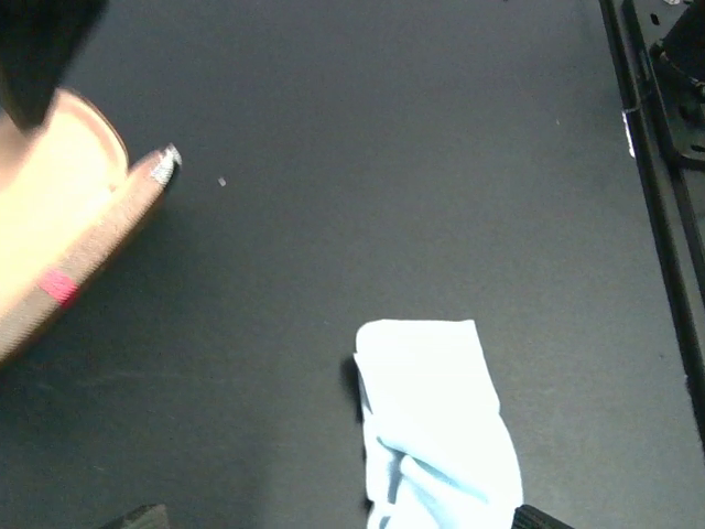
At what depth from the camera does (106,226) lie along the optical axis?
204 mm

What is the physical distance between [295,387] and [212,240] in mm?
95

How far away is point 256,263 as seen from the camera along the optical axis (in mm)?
261

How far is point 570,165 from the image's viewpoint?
32.5cm

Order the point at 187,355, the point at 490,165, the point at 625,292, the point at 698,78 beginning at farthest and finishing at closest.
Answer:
the point at 698,78
the point at 490,165
the point at 625,292
the point at 187,355

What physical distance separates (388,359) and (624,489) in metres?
0.125

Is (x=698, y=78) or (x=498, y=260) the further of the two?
(x=698, y=78)

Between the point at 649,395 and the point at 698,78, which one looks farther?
the point at 698,78

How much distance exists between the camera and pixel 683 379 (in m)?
0.256

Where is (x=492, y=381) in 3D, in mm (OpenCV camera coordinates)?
(71, 59, 243)

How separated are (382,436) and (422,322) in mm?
64

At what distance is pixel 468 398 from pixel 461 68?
0.814ft

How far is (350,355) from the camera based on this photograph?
9.51 inches

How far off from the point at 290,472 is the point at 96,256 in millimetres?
126

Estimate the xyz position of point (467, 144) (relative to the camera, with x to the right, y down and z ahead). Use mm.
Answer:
(77, -80, 323)

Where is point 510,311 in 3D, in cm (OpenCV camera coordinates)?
(8.6, 2.6, 26.5)

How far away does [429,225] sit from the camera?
0.287 meters

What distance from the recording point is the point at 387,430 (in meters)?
0.220

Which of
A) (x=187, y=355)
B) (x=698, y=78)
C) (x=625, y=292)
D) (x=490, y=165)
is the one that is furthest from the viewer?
(x=698, y=78)

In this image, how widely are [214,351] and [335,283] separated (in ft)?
0.236

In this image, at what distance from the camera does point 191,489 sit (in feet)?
0.667

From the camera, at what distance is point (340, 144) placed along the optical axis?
31.0 centimetres
